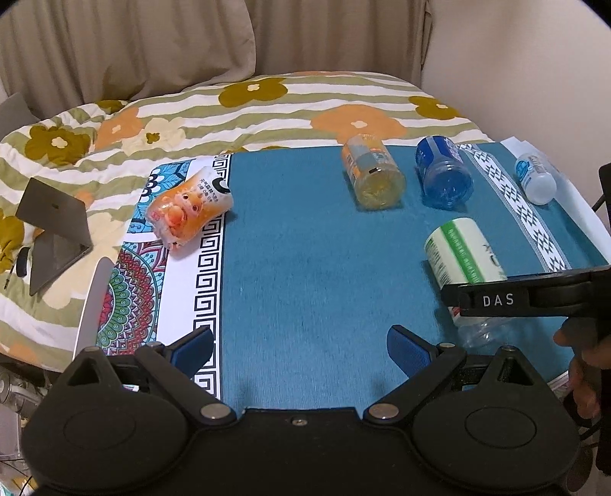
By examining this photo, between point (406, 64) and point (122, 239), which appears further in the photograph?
point (406, 64)

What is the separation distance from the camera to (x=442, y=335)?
9.11 inches

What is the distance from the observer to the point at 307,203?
331mm

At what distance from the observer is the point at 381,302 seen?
25.4 centimetres

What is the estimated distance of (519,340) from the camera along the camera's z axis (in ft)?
0.718

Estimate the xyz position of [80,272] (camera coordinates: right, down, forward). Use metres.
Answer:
(-0.483, 0.018, 0.488)

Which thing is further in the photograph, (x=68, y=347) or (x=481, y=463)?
(x=68, y=347)

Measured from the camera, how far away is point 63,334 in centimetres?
42.0

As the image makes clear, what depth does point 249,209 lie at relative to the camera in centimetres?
32.7

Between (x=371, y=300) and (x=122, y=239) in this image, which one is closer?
(x=371, y=300)

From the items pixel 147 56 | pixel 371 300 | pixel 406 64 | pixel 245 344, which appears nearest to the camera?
pixel 245 344

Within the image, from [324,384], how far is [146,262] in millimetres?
225

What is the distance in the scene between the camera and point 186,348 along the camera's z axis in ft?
0.361

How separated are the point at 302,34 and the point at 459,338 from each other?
1.449 meters

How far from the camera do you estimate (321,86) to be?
95.0 centimetres

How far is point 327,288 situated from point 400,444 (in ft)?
0.708

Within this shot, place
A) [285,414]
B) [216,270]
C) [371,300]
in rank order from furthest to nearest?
[216,270]
[371,300]
[285,414]

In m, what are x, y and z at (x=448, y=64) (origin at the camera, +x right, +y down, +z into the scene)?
(0.701, -0.946, 0.958)

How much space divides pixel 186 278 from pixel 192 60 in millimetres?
1274

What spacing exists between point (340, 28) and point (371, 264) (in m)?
1.400

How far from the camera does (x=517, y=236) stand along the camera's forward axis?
0.983 ft

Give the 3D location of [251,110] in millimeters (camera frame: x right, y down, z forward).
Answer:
(-166, -526, 860)

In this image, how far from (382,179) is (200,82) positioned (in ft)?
4.168
